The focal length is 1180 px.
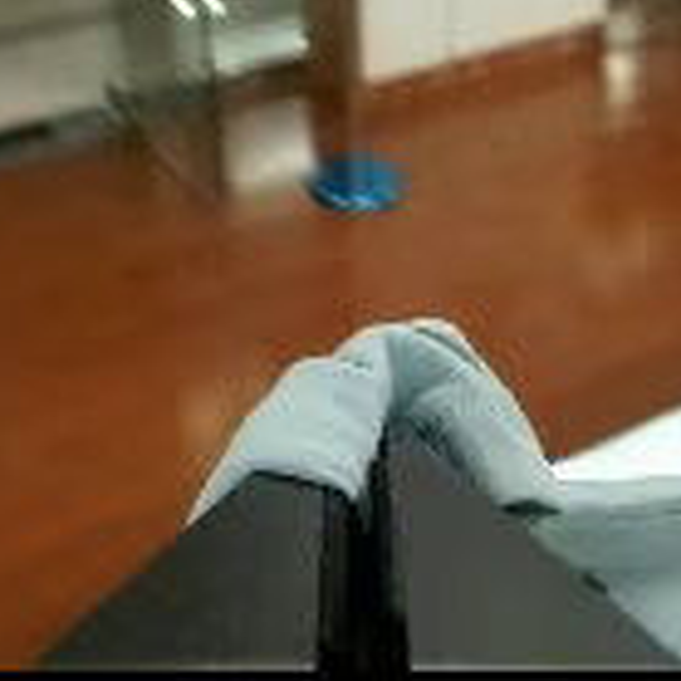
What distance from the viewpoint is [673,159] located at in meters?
2.827

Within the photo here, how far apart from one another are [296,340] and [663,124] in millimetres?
1260

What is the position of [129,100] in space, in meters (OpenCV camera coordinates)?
(-0.532, -0.607, 2.963)

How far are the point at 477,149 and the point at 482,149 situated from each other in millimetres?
12

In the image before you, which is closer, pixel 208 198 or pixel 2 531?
pixel 2 531

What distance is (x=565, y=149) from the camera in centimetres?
287.7

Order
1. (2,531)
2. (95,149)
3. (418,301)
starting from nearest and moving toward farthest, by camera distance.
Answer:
1. (2,531)
2. (418,301)
3. (95,149)

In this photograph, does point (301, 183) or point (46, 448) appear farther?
point (301, 183)

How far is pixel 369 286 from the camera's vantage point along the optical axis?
2.428 meters

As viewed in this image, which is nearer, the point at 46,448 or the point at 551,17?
the point at 46,448

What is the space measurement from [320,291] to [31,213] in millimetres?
735

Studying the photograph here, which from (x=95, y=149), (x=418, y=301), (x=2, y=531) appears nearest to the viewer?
(x=2, y=531)

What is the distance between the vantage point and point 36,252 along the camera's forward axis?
2550 mm

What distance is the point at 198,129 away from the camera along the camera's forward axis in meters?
2.963

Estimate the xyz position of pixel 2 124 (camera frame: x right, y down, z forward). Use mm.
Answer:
(-820, -524, 2857)

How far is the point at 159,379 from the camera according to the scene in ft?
7.223

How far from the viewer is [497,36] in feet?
10.475

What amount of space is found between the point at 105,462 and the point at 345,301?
0.618m

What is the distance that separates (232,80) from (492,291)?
1058mm

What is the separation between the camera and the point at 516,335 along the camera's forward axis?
2.283 m

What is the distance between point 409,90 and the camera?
3119 mm

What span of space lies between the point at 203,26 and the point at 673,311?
4.443 feet

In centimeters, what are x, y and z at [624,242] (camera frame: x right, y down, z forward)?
(61.8, -21.3, 253.9)
